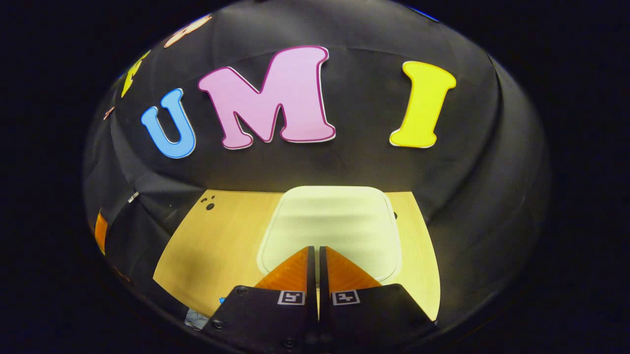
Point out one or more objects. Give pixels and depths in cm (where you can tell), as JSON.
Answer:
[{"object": "pale crumpled scrap", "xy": [197, 320]}, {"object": "wooden table", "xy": [216, 245], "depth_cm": 48.3}, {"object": "desktop bin", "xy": [330, 217], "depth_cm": 23.6}]

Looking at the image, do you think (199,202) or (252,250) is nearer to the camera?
(252,250)

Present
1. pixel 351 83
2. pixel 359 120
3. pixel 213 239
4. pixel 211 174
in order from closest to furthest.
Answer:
pixel 351 83
pixel 359 120
pixel 213 239
pixel 211 174

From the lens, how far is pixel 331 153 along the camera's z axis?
0.457 m

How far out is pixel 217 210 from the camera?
2.130ft

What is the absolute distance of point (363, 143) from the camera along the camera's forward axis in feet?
1.366

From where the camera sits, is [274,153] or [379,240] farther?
[274,153]

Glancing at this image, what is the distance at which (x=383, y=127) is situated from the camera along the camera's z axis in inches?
14.38

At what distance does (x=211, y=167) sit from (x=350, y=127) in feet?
1.838

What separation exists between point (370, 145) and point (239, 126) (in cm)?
37.9

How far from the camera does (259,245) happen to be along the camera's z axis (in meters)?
0.494

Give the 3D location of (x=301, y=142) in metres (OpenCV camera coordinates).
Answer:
(-0.040, -0.125, 0.429)

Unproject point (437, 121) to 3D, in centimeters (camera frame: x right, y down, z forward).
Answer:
(33.9, -19.2, 30.7)

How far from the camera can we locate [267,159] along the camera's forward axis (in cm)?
49.8

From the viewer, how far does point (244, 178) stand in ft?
1.983

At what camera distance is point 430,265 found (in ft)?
1.129

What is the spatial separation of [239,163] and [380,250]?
535 mm

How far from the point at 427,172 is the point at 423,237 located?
0.898ft
